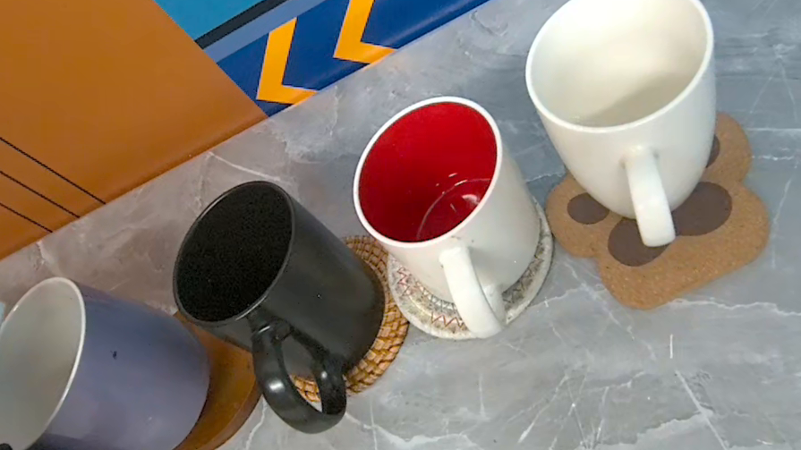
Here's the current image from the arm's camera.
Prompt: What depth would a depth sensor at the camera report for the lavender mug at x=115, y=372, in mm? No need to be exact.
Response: ~320 millimeters

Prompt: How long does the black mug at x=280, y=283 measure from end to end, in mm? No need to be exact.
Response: ~124 millimeters

